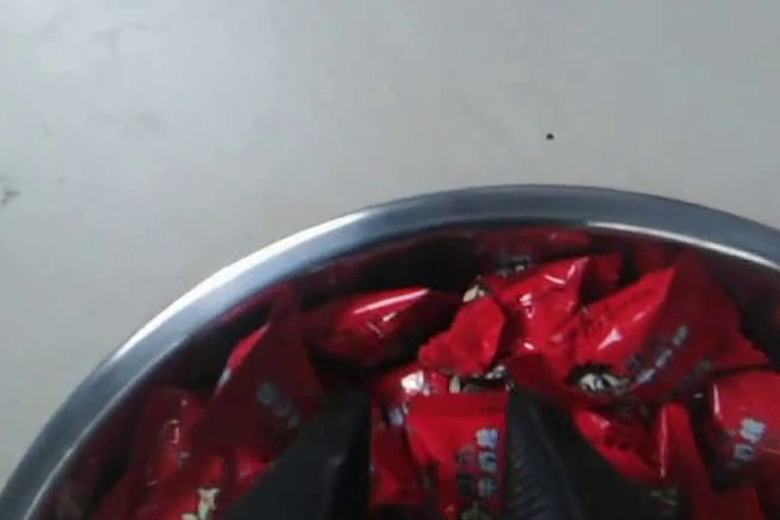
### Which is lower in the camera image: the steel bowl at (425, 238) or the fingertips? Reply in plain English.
The fingertips are lower in the camera image.

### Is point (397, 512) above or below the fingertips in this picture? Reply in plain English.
In the picture, point (397, 512) is below the fingertips.

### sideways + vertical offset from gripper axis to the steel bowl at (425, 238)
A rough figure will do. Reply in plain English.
2 mm to the left and 22 mm up in the gripper's frame.

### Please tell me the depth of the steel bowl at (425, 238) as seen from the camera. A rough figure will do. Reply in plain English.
That's 145 mm.

